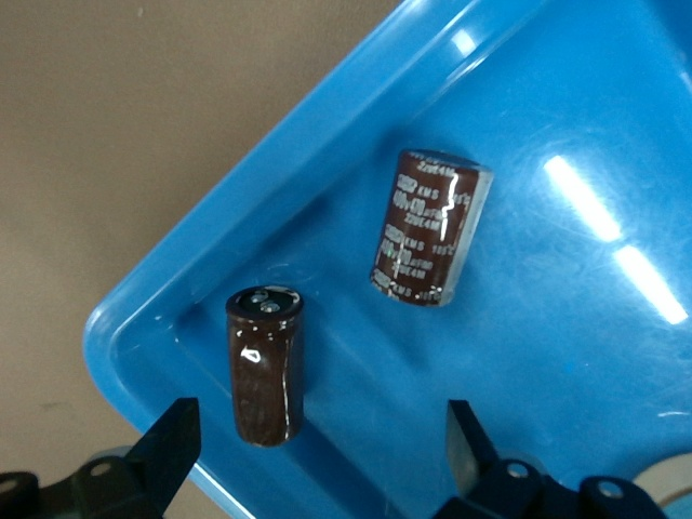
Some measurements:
Camera distance of the dark brown capacitor at (x=264, y=363)?
=> 15.5 cm
camera distance: the point at (x=329, y=140) less than the point at (x=633, y=280)? (yes/no)
=> yes
Along the viewing direction, how far away is the point at (x=20, y=415)?
=> 24.0 cm
How far into the scene is the point at (x=294, y=256), counting from the camera?
=> 16.8 cm
depth of the point at (x=284, y=436)
=> 17.1 cm
Tell me if the point at (x=374, y=402) is beyond 30 cm from the camera. (yes/no)
=> no
Can you estimate how far the dark brown capacitor at (x=264, y=363) is from the point at (x=284, y=436)?
=> 3.8 cm
What depth would a depth sensor at the camera report for the point at (x=401, y=315)?
=> 17.0 cm
